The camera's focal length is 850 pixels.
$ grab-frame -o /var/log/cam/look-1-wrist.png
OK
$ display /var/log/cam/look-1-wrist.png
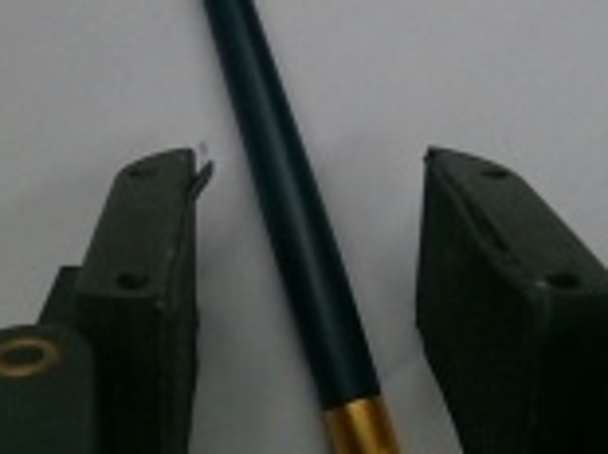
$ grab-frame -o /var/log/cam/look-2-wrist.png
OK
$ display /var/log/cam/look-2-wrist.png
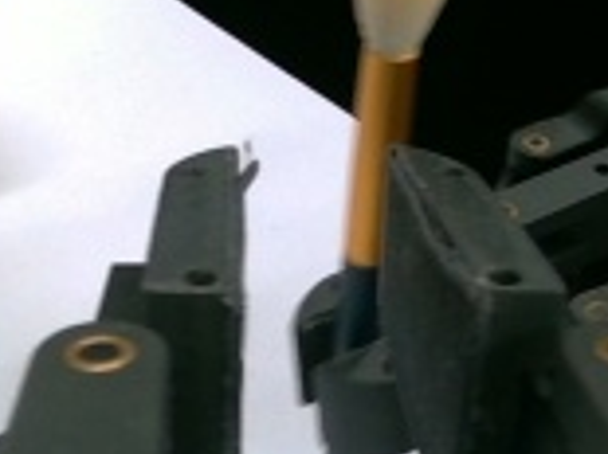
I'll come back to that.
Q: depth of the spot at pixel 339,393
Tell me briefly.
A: 5.4 inches.
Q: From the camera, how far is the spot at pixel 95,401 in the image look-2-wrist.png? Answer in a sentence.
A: The camera is 2.5 inches from the spot at pixel 95,401 in the image look-2-wrist.png.
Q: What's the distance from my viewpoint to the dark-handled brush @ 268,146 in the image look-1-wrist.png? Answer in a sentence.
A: It's 4.5 inches away.
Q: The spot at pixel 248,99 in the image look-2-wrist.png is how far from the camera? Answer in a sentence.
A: The camera is 19.0 inches from the spot at pixel 248,99 in the image look-2-wrist.png.
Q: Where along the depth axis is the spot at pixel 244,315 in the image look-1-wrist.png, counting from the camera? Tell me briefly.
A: Somewhere near 4.4 inches.
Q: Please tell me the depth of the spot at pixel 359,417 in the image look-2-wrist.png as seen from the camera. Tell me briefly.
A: 5.5 inches or so.
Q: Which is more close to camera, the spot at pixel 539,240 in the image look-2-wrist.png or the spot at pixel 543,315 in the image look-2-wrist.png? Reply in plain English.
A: Going with the spot at pixel 543,315 in the image look-2-wrist.png.
